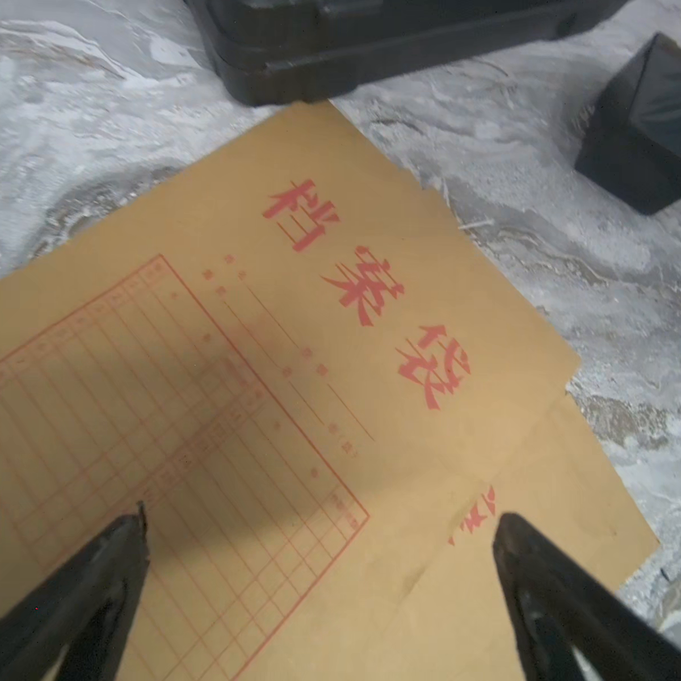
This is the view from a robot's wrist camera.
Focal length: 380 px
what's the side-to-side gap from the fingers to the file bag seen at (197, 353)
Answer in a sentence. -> The arm's lateral step to align the jaws with the file bag seen at (197, 353) is 2.5 in to the left.
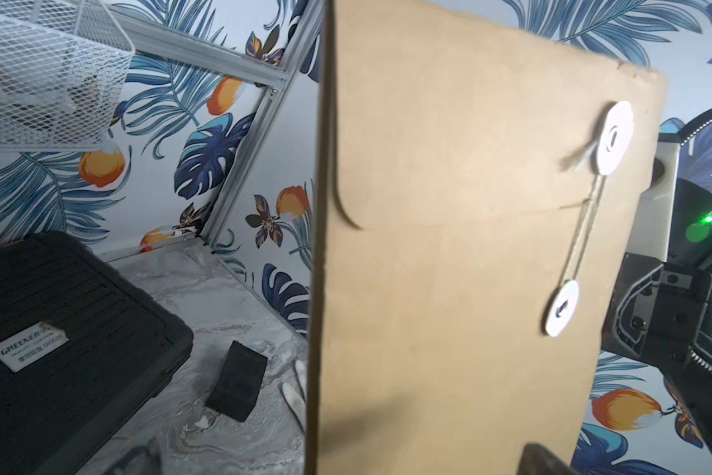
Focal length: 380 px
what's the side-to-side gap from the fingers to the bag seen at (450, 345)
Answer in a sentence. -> The arm's lateral step to align the jaws with the bag seen at (450, 345) is 1.4 in to the right.
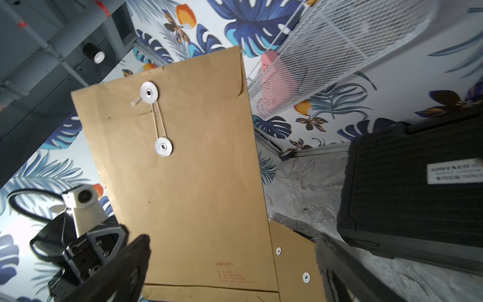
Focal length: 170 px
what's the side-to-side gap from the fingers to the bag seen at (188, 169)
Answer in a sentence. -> The arm's lateral step to align the jaws with the bag seen at (188, 169) is 2.4 in to the left.
